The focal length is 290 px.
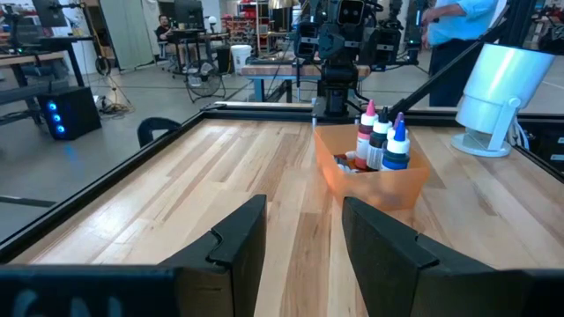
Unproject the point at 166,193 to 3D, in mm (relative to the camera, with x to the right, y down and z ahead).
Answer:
(-185, 50, 450)

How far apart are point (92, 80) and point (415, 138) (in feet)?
16.106

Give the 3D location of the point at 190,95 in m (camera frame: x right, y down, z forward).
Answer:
(-1.310, -0.928, 4.002)

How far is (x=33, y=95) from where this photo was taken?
2.801 meters

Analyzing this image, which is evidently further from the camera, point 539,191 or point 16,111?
point 16,111

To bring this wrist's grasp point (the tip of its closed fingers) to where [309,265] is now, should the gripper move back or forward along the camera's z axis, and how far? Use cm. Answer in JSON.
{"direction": "forward", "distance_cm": 19.8}

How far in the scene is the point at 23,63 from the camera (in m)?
2.752

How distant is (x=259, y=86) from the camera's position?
175.9 centimetres

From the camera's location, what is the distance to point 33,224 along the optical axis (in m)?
0.367

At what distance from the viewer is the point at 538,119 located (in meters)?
0.707

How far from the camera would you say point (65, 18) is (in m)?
3.083

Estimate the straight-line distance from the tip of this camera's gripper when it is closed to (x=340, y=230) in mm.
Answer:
261

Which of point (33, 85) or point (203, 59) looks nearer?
point (33, 85)

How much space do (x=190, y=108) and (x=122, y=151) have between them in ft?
3.581

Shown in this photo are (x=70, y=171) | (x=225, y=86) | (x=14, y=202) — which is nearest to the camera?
(x=14, y=202)

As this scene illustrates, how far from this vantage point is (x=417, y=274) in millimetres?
60

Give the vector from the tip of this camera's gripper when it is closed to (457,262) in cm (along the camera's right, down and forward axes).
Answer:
(2.7, 0.3, -4.9)

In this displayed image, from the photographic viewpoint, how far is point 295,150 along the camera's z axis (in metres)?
0.578

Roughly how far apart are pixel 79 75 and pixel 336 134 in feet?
12.264

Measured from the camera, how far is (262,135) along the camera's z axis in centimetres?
65.9

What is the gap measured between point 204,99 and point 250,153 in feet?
11.694

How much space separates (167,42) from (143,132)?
4.514 m

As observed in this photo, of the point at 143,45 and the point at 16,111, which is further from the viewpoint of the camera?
the point at 143,45

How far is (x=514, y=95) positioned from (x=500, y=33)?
0.203 meters

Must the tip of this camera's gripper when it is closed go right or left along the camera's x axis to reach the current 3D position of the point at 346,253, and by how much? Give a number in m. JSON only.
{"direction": "right", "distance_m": 0.060}

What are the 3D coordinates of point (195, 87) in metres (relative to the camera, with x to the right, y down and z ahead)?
(-1.388, -1.156, 4.450)

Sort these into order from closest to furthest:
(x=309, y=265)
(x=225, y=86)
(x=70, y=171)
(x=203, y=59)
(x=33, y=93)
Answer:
(x=309, y=265) < (x=70, y=171) < (x=33, y=93) < (x=225, y=86) < (x=203, y=59)
